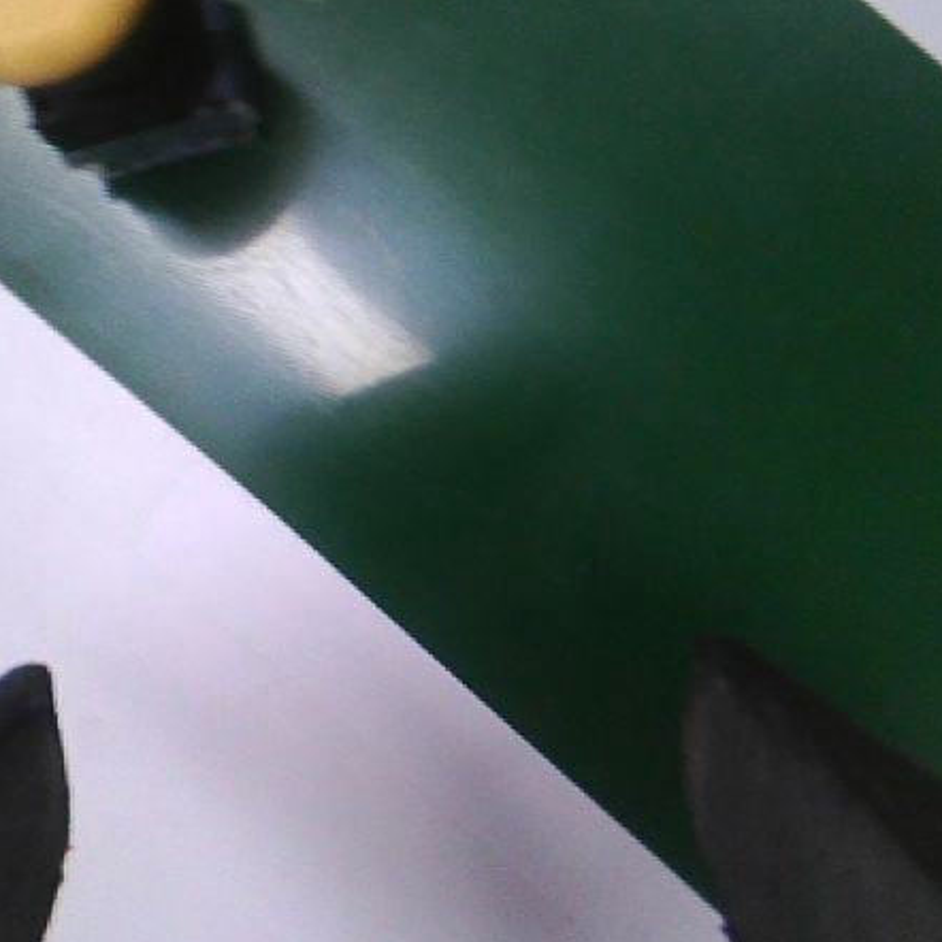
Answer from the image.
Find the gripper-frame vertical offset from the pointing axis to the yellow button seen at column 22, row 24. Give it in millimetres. 74 mm up
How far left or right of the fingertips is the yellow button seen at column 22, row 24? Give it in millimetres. 44 mm left
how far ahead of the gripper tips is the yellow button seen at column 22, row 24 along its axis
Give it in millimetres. 39 mm
